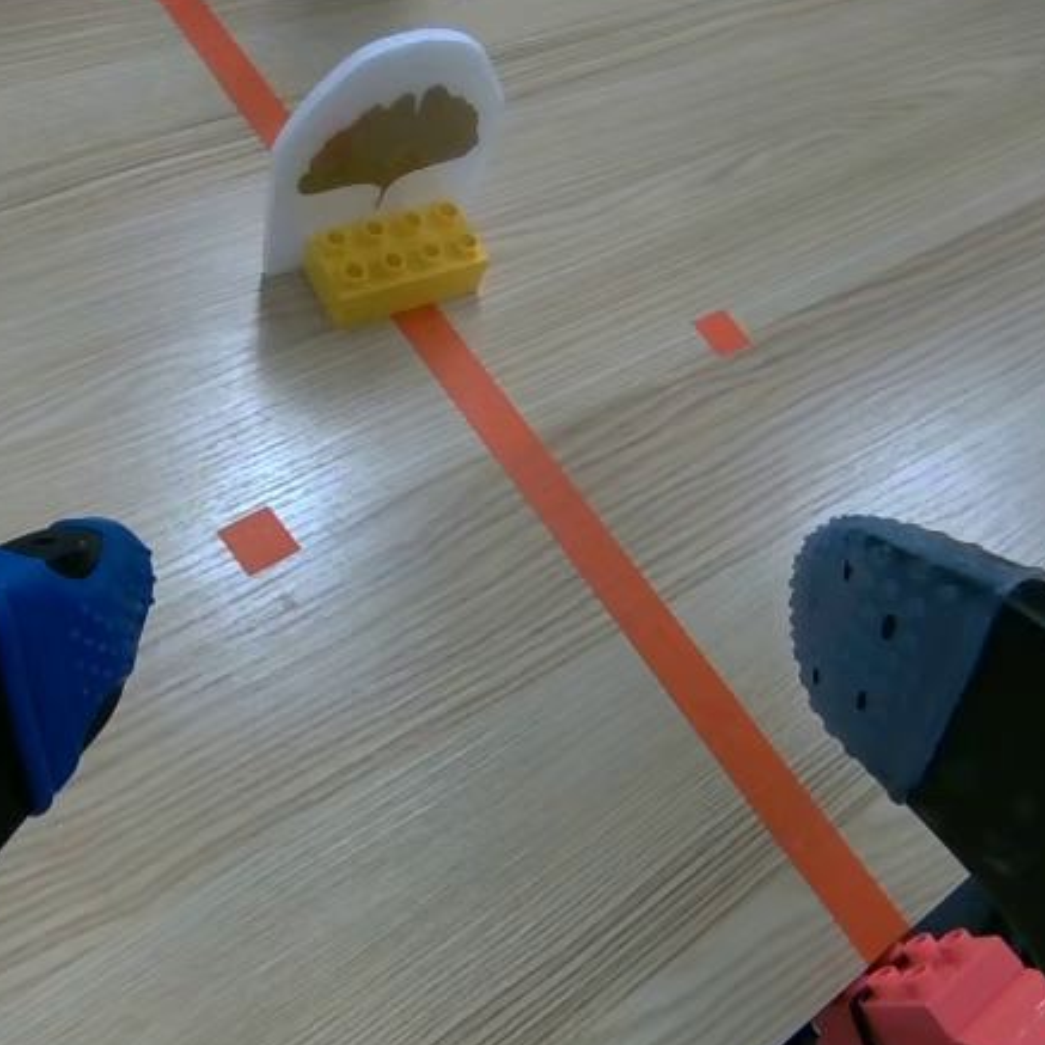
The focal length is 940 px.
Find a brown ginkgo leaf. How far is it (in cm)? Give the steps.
Position in the image: (393, 142)
Opposite edges: (308, 193), (467, 104)
Size in the image = sqrt((467 - 308)^2 + (193 - 104)^2) = 182 px
Physical size: about 6.4 cm
Distance = focal length * physical size / size in the image = 940 * 6.4 / 182 = 33.1 cm
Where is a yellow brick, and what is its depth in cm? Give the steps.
Position in the image: (386, 264)
Opposite edges: (315, 285), (476, 239)
Size in the image = sqrt((476 - 315)^2 + (285 - 239)^2) = 167 px
Physical size: about 6.7 cm
Distance = focal length * physical size / size in the image = 940 * 6.7 / 167 = 37.7 cm
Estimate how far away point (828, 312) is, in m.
0.412
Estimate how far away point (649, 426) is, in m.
0.365
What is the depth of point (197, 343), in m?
0.350
